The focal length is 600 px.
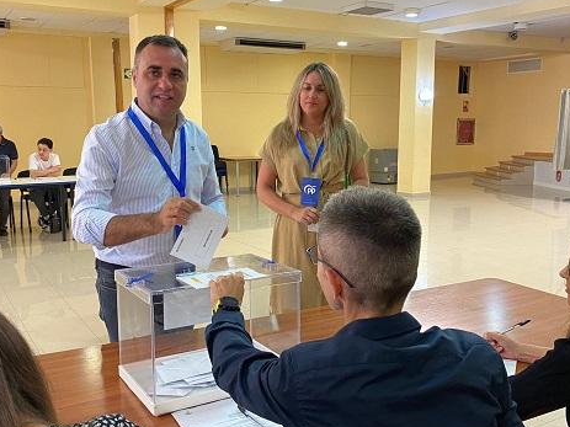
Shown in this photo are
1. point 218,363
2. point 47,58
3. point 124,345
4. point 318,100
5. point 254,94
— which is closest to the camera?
point 218,363

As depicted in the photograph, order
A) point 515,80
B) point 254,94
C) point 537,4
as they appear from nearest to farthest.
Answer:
point 537,4 → point 254,94 → point 515,80

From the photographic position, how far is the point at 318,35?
34.8ft

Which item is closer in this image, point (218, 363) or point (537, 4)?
point (218, 363)

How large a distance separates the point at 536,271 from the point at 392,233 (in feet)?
18.5

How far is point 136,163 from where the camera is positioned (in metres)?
2.10

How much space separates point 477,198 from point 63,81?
27.0 ft

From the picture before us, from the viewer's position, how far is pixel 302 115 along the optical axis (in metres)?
2.80

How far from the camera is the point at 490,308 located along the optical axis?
7.86 ft

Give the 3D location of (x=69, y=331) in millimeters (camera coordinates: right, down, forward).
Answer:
(-1590, 872, 4409)

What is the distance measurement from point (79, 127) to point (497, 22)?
7.72 metres

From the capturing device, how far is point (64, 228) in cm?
774

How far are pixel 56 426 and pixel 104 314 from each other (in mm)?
1322

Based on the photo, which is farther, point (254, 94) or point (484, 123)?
point (484, 123)

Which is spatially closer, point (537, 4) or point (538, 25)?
point (537, 4)

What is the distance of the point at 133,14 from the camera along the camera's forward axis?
8171 mm

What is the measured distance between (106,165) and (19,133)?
32.7 ft

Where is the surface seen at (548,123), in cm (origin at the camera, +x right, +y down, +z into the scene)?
(647, -220, 1500)

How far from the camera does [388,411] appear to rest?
0.97 metres

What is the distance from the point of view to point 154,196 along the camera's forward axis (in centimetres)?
213

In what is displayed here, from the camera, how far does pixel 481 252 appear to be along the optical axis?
6.99 meters

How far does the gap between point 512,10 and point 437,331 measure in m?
9.71

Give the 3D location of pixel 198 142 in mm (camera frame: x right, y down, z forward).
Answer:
(-333, -275, 2331)
